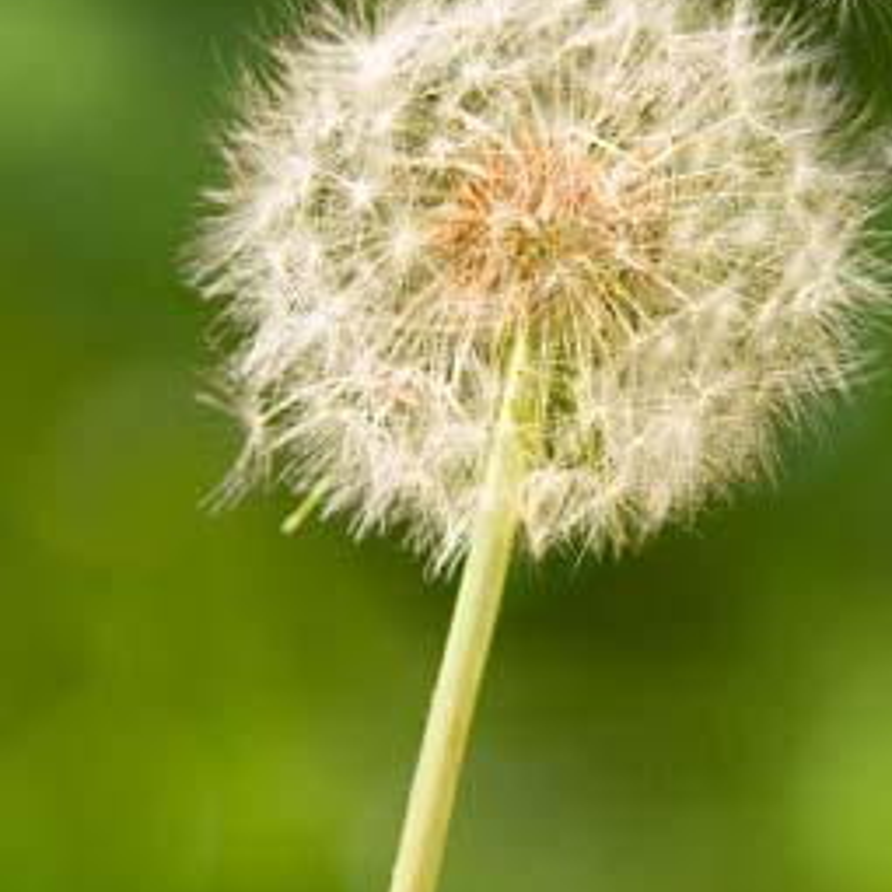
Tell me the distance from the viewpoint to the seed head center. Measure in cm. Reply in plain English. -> Relative to the camera, the seed head center sits at a depth of 23.4cm.
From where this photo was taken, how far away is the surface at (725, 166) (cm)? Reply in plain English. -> The distance between the lens and the surface at (725, 166) is 24.2cm.
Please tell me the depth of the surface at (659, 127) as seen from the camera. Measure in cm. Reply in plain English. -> The camera is separated from the surface at (659, 127) by 24.2cm.
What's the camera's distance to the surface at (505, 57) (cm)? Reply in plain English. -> The surface at (505, 57) has a depth from the camera of 25.0cm.
